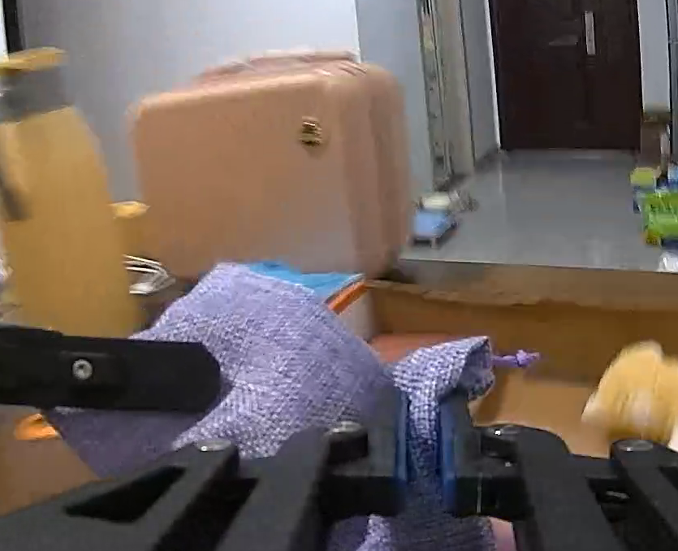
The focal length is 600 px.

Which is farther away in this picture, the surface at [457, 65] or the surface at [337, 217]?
The surface at [457, 65].
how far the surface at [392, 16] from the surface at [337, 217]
2.78 meters.
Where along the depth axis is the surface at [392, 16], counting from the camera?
3.01 meters.
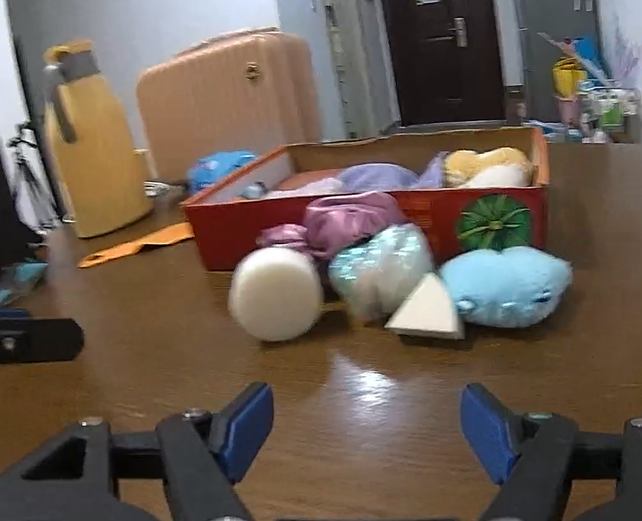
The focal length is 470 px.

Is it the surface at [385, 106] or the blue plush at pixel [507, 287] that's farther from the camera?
The surface at [385, 106].
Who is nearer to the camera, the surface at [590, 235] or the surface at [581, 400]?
The surface at [581, 400].
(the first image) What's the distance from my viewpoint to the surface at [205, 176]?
0.64 meters.
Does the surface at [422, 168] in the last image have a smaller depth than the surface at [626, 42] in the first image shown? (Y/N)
Y.
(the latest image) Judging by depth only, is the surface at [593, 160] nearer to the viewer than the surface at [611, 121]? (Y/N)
Y.
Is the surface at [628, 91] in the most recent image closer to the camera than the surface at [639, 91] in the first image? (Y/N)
Y.
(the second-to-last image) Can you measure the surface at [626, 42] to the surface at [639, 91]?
0.40 meters.
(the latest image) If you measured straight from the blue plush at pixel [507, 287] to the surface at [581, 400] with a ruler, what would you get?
0.08 meters.
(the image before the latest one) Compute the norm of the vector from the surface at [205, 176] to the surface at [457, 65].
3.65 meters.
